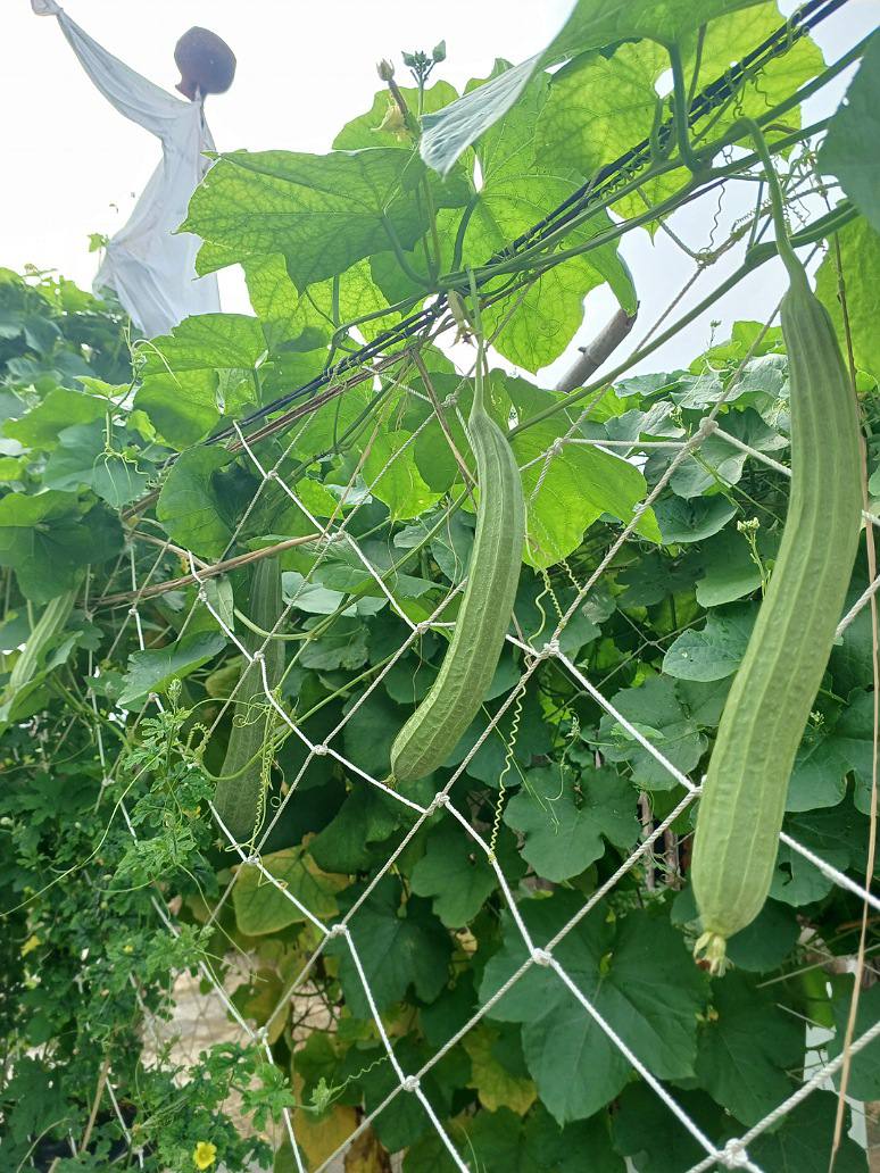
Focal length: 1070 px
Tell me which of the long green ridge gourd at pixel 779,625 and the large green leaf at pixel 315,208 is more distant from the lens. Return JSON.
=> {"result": "large green leaf"}
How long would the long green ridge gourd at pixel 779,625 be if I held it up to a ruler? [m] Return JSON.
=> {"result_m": 0.351}
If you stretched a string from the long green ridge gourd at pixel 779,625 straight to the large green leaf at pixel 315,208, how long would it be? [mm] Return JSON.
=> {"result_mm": 399}
